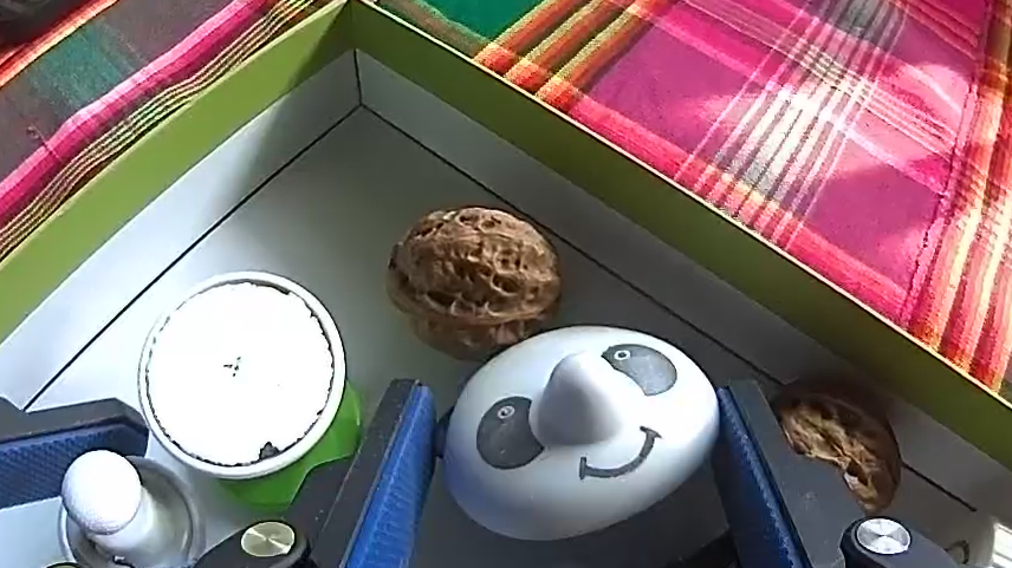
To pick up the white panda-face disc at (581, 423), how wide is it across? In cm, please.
The white panda-face disc at (581, 423) is roughly 4.3cm across.
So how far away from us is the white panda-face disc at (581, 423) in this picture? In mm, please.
The depth of the white panda-face disc at (581, 423) is 101mm.
